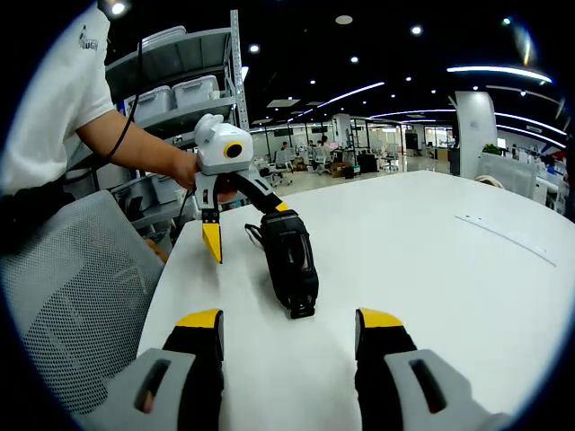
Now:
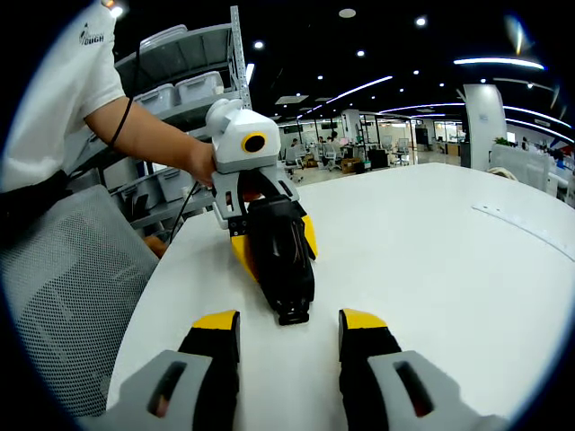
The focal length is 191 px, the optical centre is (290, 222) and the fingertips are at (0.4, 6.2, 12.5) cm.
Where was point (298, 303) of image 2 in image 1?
[306, 300]
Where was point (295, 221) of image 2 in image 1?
[303, 233]
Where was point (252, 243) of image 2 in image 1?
[267, 251]
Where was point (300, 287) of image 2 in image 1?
[308, 287]
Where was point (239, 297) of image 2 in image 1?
[249, 296]
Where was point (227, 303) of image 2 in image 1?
[236, 301]
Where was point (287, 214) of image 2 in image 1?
[296, 228]
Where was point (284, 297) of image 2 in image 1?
[292, 295]
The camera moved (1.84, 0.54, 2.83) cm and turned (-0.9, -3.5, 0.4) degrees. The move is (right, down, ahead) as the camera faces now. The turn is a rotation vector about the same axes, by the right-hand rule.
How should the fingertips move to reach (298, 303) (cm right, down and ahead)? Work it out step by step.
Match in image 1: (306, 300)
Lens distortion: small
Corrected for the turn = (306, 300) rotated by (0.9, 3.5, -0.4) degrees = (318, 297)
Shift in x = 318 - 298 = 20 px
Pixels from centre = 318 - 290 = 28 px
Depth = (focal length * move right - pixels from centre * move ahead) / shift = (191 * 1.84 - 28 * 2.83) / 20 = (351.44 - 79.24) / 20 = 272.2 / 20 = 13.6 cm
Right of the camera ≈ 0.6 cm
Down from the camera ≈ 6.2 cm
From the fingertips = (right, down, depth) - fingertips = (0.6, 6.2, 13.6) - (0.4, 6.2, 12.5) = (0.2, 0.0, 1.1) cm
If I closed now, would that point be between the fingertips? maybe
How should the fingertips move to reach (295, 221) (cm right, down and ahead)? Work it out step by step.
Match in image 1: (303, 233)
Lens distortion: small
Corrected for the turn = (303, 233) rotated by (0.9, 3.5, -0.4) degrees = (315, 230)
Shift in x = 315 - 295 = 20 px
Pixels from centre = 315 - 290 = 25 px
Depth = (focal length * move right - pixels from centre * move ahead) / shift = (191 * 1.84 - 25 * 2.83) / 20 = (351.44 - 70.75) / 20 = 280.69 / 20 = 14.0 cm
Right of the camera = (x - centre x) * depth / focal length = (295 - 290) * 14.0 / 191 = 0.4 cm
Down from the camera = (y - centre y) * depth / focal length = (221 - 222) * 14.0 / 191 = -0.1 cm
From the fingertips = (right, down, depth) - fingertips = (0.4, -0.1, 14.0) - (0.4, 6.2, 12.5) = (0.0, -6.3, 1.5) cm
If I closed now, would that point be between the fingertips? no
